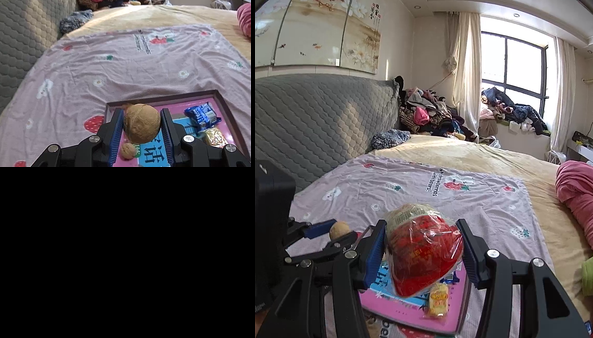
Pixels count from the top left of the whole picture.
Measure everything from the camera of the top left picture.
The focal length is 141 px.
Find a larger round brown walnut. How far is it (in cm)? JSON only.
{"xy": [142, 123], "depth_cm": 10.4}
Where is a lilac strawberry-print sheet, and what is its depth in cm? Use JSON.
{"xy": [122, 67], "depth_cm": 48.5}
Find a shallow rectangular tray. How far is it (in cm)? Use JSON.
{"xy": [227, 115], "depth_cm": 30.2}
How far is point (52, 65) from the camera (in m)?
0.519
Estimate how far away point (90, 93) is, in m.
0.403
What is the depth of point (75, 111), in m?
0.353
